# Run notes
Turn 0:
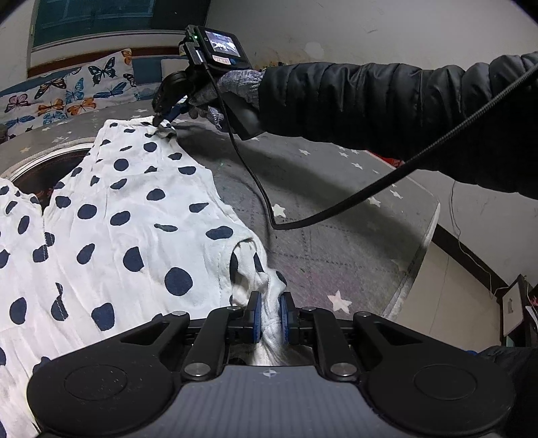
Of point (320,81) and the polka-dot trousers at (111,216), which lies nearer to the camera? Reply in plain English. When point (320,81) and the polka-dot trousers at (111,216) are compared by distance to the camera, the closer is the polka-dot trousers at (111,216).
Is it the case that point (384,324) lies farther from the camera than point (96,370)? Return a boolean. True
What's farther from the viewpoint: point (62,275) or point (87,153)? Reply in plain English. For point (62,275) versus point (87,153), the deeper object is point (87,153).
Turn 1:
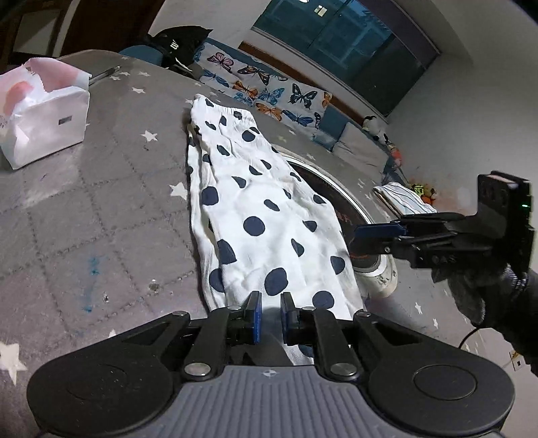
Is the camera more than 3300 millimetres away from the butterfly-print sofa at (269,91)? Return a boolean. False
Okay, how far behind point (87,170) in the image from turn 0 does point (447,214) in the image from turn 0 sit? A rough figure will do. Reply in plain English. From the camera, point (447,214) in the image from turn 0 is more distant than point (87,170) in the image from turn 0 by 1202 millimetres.
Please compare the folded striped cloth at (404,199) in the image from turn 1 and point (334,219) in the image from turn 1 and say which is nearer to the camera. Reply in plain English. Measured from the camera, the closer of the folded striped cloth at (404,199) in the image from turn 1 and point (334,219) in the image from turn 1 is point (334,219) in the image from turn 1.
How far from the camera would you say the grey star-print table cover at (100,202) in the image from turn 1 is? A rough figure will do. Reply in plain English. By my estimate, the grey star-print table cover at (100,202) in the image from turn 1 is 159 millimetres from the camera.
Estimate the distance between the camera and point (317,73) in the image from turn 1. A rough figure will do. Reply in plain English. The distance from the camera to point (317,73) in the image from turn 1 is 2208 millimetres.
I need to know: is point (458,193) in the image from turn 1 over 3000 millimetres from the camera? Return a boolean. False
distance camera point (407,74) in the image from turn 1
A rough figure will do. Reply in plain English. By my estimate, point (407,74) in the image from turn 1 is 2396 millimetres from the camera.
